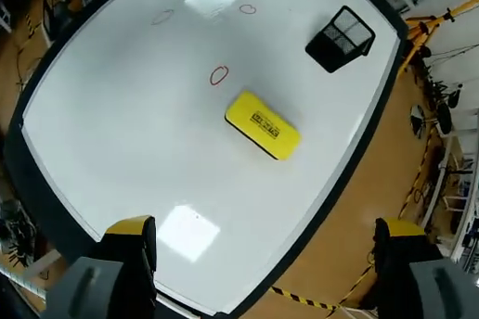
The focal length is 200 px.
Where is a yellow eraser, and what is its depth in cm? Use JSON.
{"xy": [249, 115], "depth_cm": 27.1}
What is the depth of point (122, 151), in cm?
23.6
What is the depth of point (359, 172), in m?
1.317
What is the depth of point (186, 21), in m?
0.280
